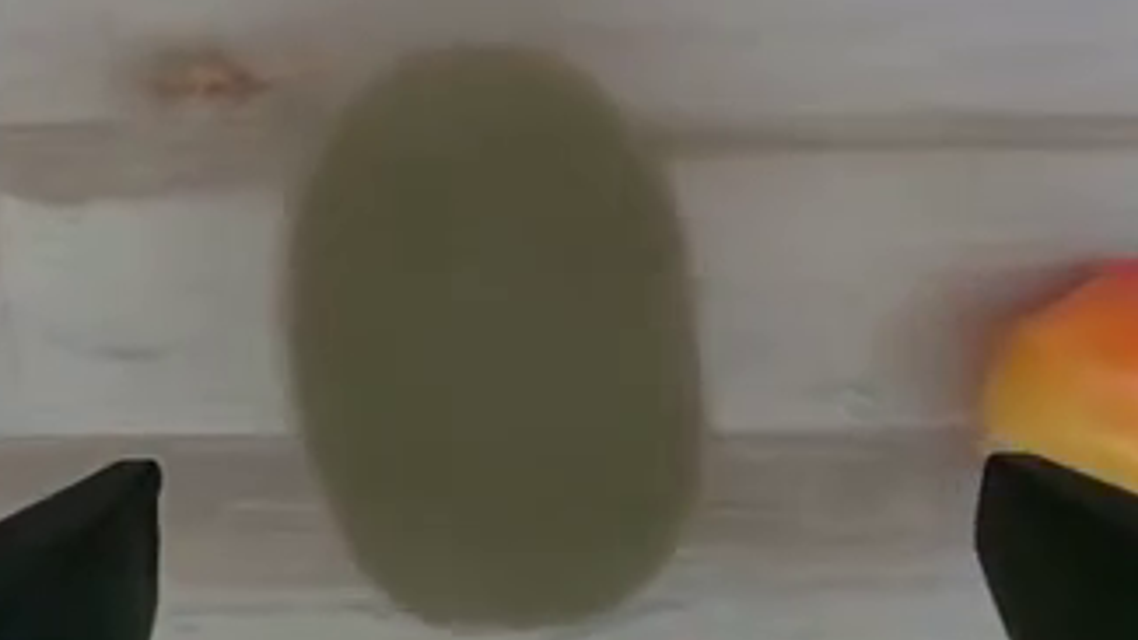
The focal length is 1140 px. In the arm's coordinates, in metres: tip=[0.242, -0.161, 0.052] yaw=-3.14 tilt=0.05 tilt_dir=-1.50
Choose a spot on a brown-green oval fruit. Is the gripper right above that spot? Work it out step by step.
Brown-green oval fruit: pixel (495, 340)
Where the gripper would land: (533, 314)
Gap right in the picture ≈ -0.006 m
Gap up in the picture ≈ -0.004 m
Picture right, in the arm's axes = (cos(yaw), sin(yaw)) = (cos(-3.14), sin(-3.14)) = (-1.000, -0.002)
Picture up, in the arm's axes = (-sin(yaw), cos(yaw)) = (0.002, -1.000)
Move = gap right × picture right + gap up × picture up = -0.006 × (-1.000, -0.002) + (-0.004) × (0.002, -1.000) = (0.006, 0.004) m
Goal = tip + move = (0.242, -0.161) + (0.006, 0.004) = (0.248, -0.157) m
Distance to move = √(0.006² + 0.004²) = 0.007 m
Lined up (within 0.02 m)? 0.007 < 0.02, so yes
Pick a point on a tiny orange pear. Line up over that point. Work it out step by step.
Tiny orange pear: pixel (1108, 372)
Where the gripper would land: (533, 314)
Gap right in the picture ≈ 0.073 m
Gap up in the picture ≈ -0.001 m
Picture right, in the arm's axes = (cos(yaw), sin(yaw)) = (cos(-3.14), sin(-3.14)) = (-1.000, -0.002)
Picture up, in the arm's axes = (-sin(yaw), cos(yaw)) = (0.002, -1.000)
Move = gap right × picture right + gap up × picture up = 0.073 × (-1.000, -0.002) + (-0.001) × (0.002, -1.000) = (-0.073, 0.001) m
Goal = tip + move = (0.242, -0.161) + (-0.073, 0.001) = (0.169, -0.160) m
Distance to move = √((-0.073)² + 0.001²) = 0.073 m
Lined up before the move (within 0.02 m)? 0.073 ≥ 0.02, so no
